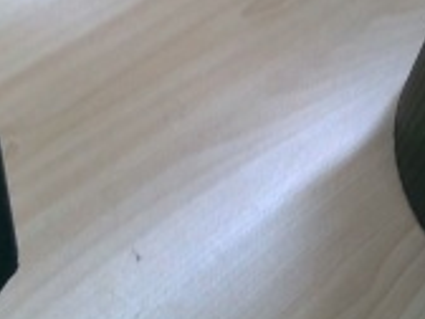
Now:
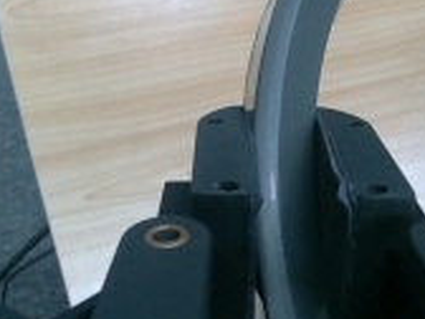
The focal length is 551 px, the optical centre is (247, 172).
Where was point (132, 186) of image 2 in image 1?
out of view
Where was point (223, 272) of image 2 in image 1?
on the gripper
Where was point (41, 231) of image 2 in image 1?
out of view
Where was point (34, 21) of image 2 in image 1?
out of view
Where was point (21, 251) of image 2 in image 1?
out of view
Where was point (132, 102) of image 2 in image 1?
out of view
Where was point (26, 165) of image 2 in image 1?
out of view
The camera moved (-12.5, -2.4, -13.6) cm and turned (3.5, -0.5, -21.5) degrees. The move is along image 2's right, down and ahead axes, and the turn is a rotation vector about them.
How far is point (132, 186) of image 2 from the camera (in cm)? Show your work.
In image 1: out of view, so can't triangulate
Depth by eye ≈ 39.4 cm
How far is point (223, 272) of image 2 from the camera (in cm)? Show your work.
In image 1: it moves with the camera, so can't triangulate
Depth by eye ≈ 8.1 cm
